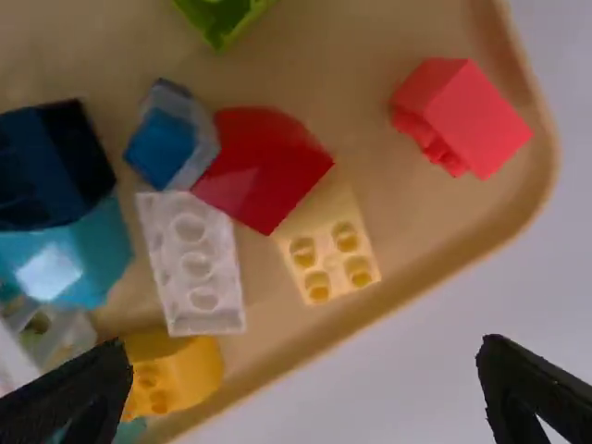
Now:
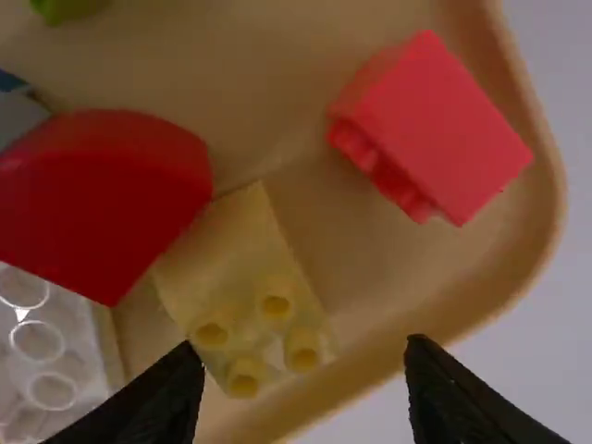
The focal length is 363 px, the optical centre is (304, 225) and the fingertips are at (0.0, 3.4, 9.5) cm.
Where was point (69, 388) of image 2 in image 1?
[215, 297]
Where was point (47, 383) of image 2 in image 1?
[201, 294]
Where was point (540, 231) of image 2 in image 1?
[539, 184]
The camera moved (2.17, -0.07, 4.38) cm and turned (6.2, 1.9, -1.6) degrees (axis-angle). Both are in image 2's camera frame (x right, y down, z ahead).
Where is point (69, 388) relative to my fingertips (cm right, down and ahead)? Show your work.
Match in image 1: (215, 297)
Lens distortion: small
With the camera's turn undone = (215, 297) rotated by (-6.2, -1.9, 1.6) degrees = (197, 337)
Shift in x = 197 - 69 = 128 px
Pixels from centre = 197 - 304 = -107 px
Depth = (focal length × move right - pixels from centre × move ahead) / shift = (363 × 2.17 - (-107) × 4.38) / 128 = (787.71 - (-468.66)) / 128 = 1256.37 / 128 = 9.8 cm
Right of the camera = (x - centre x) × depth / focal length = (69 - 304) × 9.8 / 363 = -6.3 cm
Down from the camera = (y - centre y) × depth / focal length = (388 - 225) × 9.8 / 363 = 4.4 cm
Offset = (right, down, depth) - fingertips = (-6.3, 4.4, 9.8) - (0.0, 3.4, 9.5) = (-6.3, 1.0, 0.3) cm
Between the fingers? no
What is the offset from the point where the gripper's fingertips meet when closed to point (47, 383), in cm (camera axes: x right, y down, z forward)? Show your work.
Match in image 1: (201, 294)
Lens distortion: small
With the camera's turn undone = (201, 294) rotated by (-6.2, -1.9, 1.6) degrees = (182, 333)
Shift in x = 182 - 47 = 135 px
Pixels from centre = 182 - 304 = -122 px
Depth = (focal length × move right - pixels from centre × move ahead) / shift = (363 × 2.17 - (-122) × 4.38) / 135 = (787.71 - (-534.36)) / 135 = 1322.07 / 135 = 9.8 cm
Right of the camera = (x - centre x) × depth / focal length = (47 - 304) × 9.8 / 363 = -6.9 cm
Down from the camera = (y - centre y) × depth / focal length = (383 - 225) × 9.8 / 363 = 4.3 cm
Offset = (right, down, depth) - fingertips = (-6.9, 4.3, 9.8) - (0.0, 3.4, 9.5) = (-6.9, 0.9, 0.3) cm
Between the fingers? no
